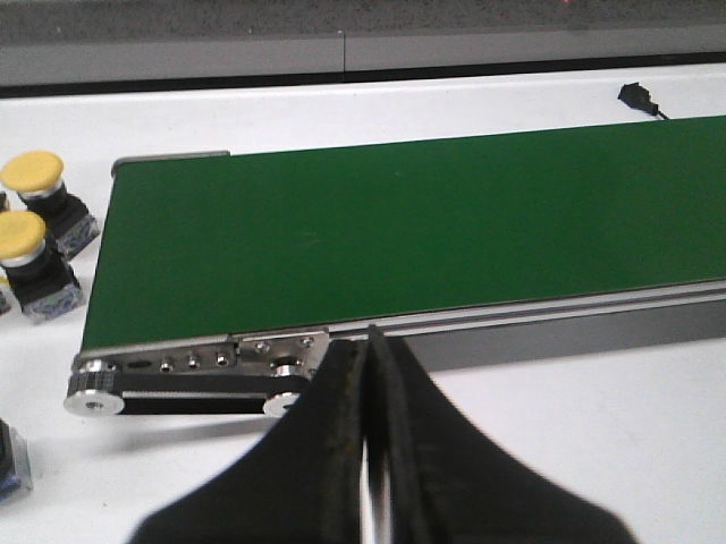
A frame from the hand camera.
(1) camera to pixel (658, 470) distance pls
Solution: Around 332 millimeters
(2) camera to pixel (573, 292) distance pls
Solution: Around 327 millimeters
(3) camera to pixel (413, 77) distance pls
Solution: Around 593 millimeters
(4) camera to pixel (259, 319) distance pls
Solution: Around 306 millimeters
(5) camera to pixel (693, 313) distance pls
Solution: Around 358 millimeters
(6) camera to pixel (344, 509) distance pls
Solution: Around 66 millimeters
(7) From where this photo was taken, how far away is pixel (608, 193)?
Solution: Around 382 millimeters
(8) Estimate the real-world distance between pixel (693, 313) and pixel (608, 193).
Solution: Around 93 millimeters
